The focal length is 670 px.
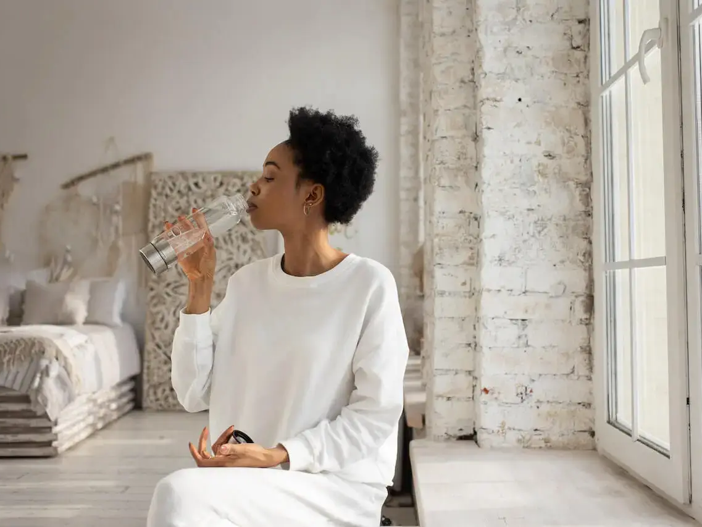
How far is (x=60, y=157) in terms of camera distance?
552cm

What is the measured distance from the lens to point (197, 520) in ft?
3.54

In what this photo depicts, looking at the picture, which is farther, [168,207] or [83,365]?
[168,207]

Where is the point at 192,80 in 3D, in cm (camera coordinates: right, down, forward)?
(-130, -150, 549)

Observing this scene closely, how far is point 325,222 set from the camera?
1469mm

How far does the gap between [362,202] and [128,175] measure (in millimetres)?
4363

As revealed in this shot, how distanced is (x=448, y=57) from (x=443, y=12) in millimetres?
175

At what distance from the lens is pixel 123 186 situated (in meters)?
5.45

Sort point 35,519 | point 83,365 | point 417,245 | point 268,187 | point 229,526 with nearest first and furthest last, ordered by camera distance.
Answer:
point 229,526
point 268,187
point 35,519
point 83,365
point 417,245

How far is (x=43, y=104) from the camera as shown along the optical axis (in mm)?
5549

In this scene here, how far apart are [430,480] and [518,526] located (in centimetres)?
40

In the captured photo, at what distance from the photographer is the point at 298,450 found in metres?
1.23

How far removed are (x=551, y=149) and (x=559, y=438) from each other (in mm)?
925

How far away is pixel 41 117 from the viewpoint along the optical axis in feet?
18.2

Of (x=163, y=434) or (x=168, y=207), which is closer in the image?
(x=163, y=434)

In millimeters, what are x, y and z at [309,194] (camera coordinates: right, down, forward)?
(-89, -147, 1421)

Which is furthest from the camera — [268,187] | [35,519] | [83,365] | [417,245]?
[417,245]

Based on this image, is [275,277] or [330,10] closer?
[275,277]

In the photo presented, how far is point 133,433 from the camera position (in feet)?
14.1

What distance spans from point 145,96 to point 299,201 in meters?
4.55

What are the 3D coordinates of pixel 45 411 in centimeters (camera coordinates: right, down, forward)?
(-165, 80, 362)

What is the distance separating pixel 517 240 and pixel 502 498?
0.84 metres

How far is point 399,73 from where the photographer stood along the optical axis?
541 cm
